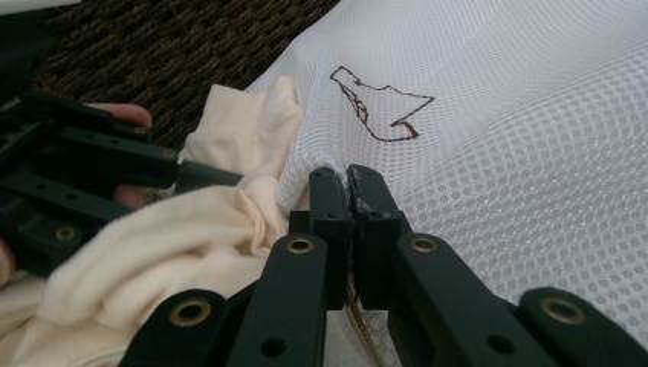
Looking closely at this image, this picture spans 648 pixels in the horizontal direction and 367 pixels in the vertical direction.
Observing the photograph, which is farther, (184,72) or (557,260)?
(184,72)

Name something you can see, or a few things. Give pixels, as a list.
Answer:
- small dark outline drawing [381,104]
- white mesh laundry bag [520,153]

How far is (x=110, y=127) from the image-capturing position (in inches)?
5.96

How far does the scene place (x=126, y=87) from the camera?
8.63 inches

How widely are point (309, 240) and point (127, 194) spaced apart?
123 mm

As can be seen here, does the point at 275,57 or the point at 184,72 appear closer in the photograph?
the point at 184,72

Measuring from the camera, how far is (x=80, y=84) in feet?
0.66

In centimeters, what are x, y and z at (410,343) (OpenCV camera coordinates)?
(1.8, 3.3, 6.8)

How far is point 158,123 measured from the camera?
24.1cm

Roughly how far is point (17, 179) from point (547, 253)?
19.6 cm

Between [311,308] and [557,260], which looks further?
[557,260]

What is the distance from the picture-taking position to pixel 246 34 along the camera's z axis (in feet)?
0.89

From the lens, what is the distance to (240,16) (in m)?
0.26

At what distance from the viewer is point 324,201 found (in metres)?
0.09

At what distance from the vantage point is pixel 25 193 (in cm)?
12.0

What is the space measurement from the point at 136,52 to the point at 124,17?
0.83 inches

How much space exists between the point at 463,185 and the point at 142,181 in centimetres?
13.9

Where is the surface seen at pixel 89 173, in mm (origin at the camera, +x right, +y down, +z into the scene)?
(-106, -4, 149)
